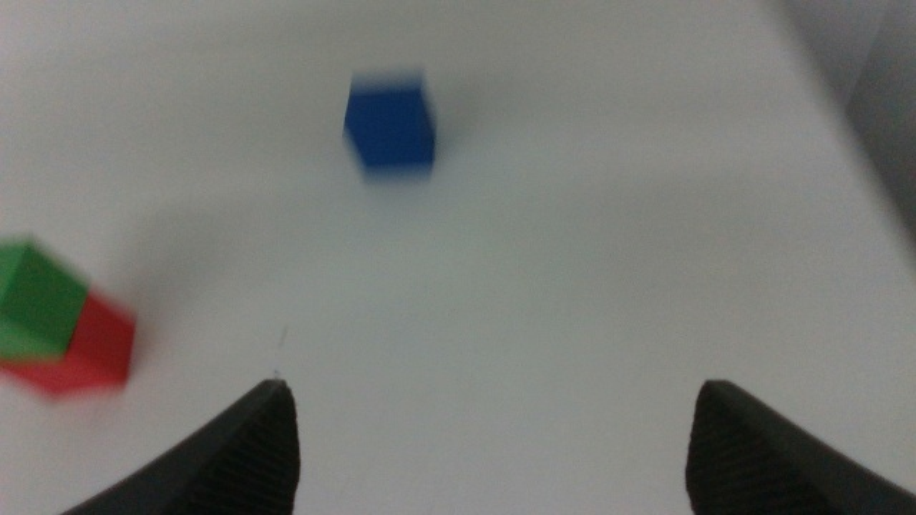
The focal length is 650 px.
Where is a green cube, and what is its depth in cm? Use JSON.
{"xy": [43, 292], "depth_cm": 33.4}
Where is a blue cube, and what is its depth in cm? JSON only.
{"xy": [390, 128], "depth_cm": 42.2}
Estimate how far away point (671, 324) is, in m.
0.358
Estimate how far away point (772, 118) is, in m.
0.431
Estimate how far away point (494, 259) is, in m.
0.401
